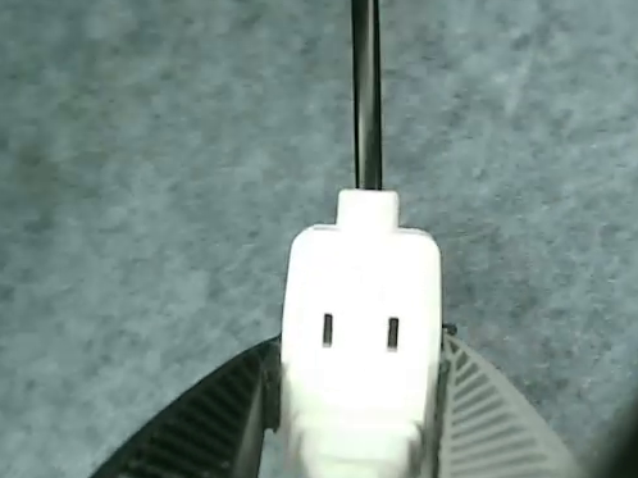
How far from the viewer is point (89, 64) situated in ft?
0.456

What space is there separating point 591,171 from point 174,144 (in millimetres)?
99

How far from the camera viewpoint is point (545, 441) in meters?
0.089

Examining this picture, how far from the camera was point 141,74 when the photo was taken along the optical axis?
0.454ft

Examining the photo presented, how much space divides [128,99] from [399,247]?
7.6 centimetres

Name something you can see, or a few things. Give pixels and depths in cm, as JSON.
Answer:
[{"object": "white corded socket", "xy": [364, 291], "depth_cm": 11.2}]

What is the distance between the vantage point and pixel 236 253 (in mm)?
149

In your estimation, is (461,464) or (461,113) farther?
(461,113)

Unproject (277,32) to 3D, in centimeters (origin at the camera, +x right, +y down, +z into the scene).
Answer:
(-0.9, -4.6, 13.2)

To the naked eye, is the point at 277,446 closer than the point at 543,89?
No

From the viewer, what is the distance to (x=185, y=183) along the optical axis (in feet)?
0.476

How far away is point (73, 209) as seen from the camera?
0.492 ft

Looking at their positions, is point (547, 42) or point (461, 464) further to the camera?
point (547, 42)

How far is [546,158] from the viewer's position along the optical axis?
13.5cm

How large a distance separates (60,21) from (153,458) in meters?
0.102

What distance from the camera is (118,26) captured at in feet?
0.445

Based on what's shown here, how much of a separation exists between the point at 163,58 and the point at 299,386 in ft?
0.267

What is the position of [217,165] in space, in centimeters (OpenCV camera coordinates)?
(-2.5, -1.8, 14.3)
